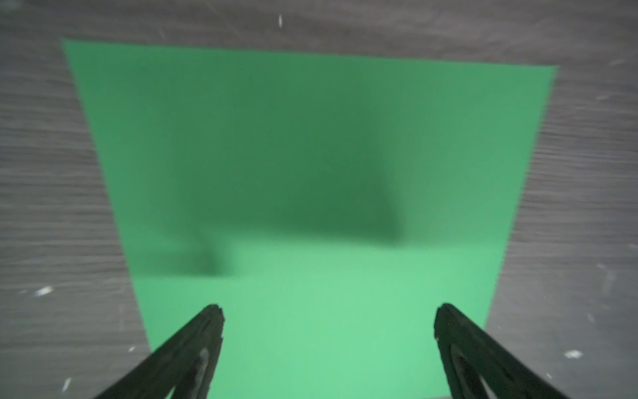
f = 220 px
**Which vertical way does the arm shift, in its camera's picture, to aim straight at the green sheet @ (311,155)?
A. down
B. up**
B.

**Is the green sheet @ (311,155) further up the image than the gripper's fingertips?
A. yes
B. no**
A.

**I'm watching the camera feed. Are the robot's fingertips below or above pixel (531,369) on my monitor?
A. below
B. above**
B.

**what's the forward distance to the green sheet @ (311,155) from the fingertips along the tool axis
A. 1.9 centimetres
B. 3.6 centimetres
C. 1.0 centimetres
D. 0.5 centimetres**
B.

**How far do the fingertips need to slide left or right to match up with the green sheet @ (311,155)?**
0.5 centimetres to the left.

